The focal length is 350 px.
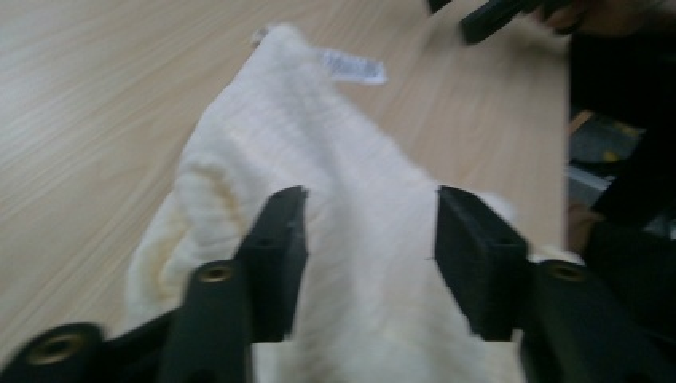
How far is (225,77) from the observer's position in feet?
0.87

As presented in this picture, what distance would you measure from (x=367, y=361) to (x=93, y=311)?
126mm

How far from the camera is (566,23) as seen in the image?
0.33m

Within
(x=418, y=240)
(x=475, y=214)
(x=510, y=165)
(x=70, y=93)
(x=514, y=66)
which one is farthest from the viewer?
(x=514, y=66)

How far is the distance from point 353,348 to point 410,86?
22.2cm

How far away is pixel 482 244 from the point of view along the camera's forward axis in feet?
0.23

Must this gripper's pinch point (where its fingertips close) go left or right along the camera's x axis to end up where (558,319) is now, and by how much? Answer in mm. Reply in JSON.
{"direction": "right", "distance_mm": 26}

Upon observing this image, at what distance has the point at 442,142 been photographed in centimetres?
26.5

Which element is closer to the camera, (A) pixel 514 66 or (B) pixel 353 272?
(B) pixel 353 272

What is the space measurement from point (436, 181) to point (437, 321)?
0.10 meters

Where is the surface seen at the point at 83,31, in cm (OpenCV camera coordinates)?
(-19.8, -12.5, 26.7)

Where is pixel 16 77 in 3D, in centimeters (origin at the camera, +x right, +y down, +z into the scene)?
(-21.2, -7.5, 22.7)

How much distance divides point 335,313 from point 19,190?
177 mm

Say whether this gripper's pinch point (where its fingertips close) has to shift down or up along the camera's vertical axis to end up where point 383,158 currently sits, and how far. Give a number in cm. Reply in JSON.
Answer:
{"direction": "up", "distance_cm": 3.0}

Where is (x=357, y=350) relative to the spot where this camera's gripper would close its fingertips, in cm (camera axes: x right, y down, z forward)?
(0.0, 6.7, 5.0)

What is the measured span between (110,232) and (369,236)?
0.14 m

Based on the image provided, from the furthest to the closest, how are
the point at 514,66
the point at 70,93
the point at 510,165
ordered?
1. the point at 514,66
2. the point at 510,165
3. the point at 70,93

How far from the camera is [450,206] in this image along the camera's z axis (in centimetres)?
8.8

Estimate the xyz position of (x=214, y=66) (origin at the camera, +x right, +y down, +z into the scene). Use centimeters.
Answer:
(-9.7, -9.8, 26.9)

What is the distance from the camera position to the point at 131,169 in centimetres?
20.1

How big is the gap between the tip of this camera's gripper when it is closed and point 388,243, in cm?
9.2

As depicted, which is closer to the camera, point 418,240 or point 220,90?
point 418,240

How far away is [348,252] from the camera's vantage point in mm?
187

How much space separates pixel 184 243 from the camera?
0.536 ft

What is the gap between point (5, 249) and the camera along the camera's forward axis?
0.533 feet

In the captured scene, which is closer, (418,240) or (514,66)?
(418,240)
